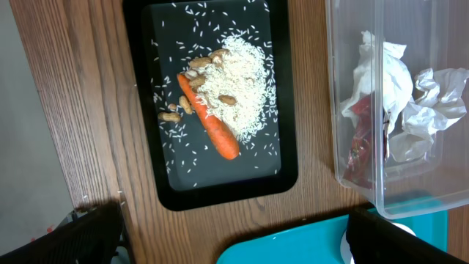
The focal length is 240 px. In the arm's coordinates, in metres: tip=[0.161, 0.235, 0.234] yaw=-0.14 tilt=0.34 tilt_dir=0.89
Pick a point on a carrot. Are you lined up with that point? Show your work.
Carrot: pixel (223, 140)
Spot straight below the gripper: (203, 129)
Gap right in the image ≈ 0.026 m
Gap up in the image ≈ -0.012 m
Image right, in the arm's axes = (cos(yaw), sin(yaw)) = (cos(-0.14), sin(-0.14)) = (0.990, -0.140)
Image up, in the arm's axes = (-sin(yaw), cos(yaw)) = (0.140, 0.990)
Move = gap right × image right + gap up × image up = 0.026 × (0.990, -0.140) + (-0.012) × (0.140, 0.990) = (0.024, -0.016) m
Goal = tip + move = (0.161, 0.235) + (0.024, -0.016) = (0.185, 0.219) m
Length of the move = √(0.024² + (-0.016)²) = 0.029 m
Lined up (within 0.02 m)? 0.029 ≥ 0.02, so no
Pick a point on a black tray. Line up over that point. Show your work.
Black tray: pixel (222, 180)
Spot straight below the gripper: (203, 129)
Gap right in the image ≈ 0.027 m
Gap up in the image ≈ -0.076 m
Image right, in the arm's axes = (cos(yaw), sin(yaw)) = (cos(-0.14), sin(-0.14)) = (0.990, -0.140)
Image up, in the arm's axes = (-sin(yaw), cos(yaw)) = (0.140, 0.990)
Move = gap right × image right + gap up × image up = 0.027 × (0.990, -0.140) + (-0.076) × (0.140, 0.990) = (0.016, -0.079) m
Goal = tip + move = (0.161, 0.235) + (0.016, -0.079) = (0.177, 0.156) m
Length of the move = √(0.016² + (-0.079)²) = 0.081 m
Lined up before moving (within 0.02 m)? 0.081 ≥ 0.02, so no
